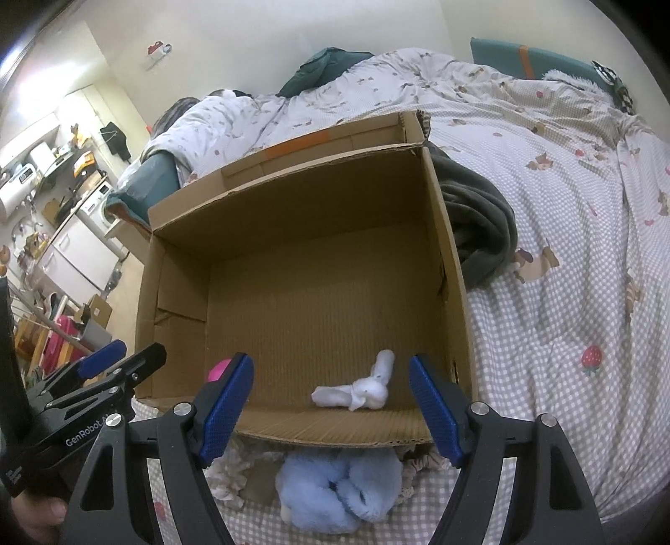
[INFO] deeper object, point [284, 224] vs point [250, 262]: point [250, 262]
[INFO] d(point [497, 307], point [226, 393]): 0.237 m
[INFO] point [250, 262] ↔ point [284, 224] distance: 0.081 m
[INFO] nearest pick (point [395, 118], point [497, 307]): point [497, 307]
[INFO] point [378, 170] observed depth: 0.174 m
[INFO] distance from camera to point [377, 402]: 0.184 m
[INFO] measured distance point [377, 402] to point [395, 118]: 0.328 m
